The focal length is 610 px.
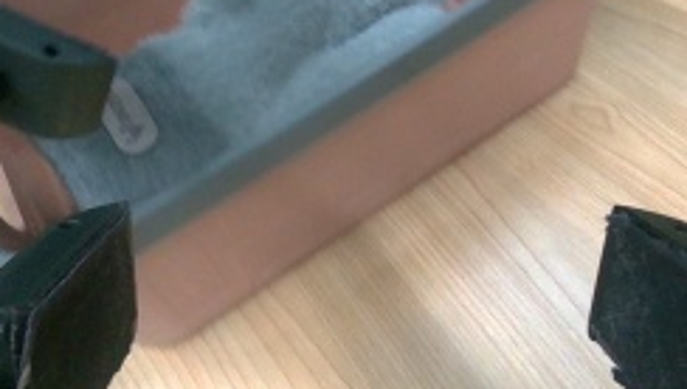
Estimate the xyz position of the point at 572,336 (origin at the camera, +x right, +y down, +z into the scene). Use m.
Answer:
(0.082, 0.052, 0.225)

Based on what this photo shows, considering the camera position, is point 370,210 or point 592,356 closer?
point 592,356

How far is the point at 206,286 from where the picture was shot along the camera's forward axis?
0.226 metres

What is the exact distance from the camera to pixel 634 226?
0.271 feet

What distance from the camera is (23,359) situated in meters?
0.058

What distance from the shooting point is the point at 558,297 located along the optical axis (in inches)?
9.20

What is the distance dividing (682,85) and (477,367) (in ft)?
0.522

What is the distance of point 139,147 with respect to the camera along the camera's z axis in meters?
0.224

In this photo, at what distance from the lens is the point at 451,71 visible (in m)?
0.221

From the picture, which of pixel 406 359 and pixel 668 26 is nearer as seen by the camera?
pixel 406 359

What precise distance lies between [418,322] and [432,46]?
10.3 cm

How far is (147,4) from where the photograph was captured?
0.320 meters

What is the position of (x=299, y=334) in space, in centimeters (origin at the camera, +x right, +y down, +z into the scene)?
(-1.8, 5.6, 24.1)

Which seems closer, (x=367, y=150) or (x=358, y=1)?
(x=367, y=150)

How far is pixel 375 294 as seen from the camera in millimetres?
246

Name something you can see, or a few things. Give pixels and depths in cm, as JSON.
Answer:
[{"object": "grey sock", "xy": [313, 4], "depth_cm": 25.9}, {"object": "pink bin", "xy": [384, 176], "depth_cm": 24.6}]

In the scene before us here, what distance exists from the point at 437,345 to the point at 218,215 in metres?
0.096

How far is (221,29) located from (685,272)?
0.216 metres
